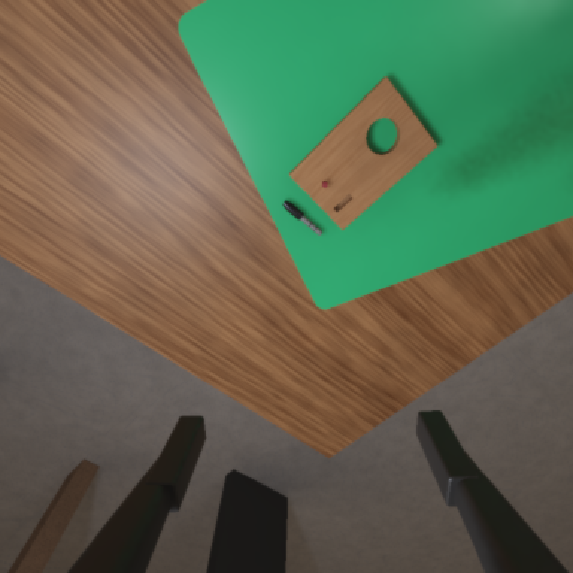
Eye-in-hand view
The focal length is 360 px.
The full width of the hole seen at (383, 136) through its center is 3.3 centimeters.
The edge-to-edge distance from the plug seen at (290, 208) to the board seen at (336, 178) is 1.8 centimeters.
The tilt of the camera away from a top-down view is 29°.
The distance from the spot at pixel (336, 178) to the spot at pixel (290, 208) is 5.8 centimeters.
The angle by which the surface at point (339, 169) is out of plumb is 90°.
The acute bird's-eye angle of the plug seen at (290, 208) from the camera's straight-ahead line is 55°.
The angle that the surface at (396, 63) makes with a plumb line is 90°.
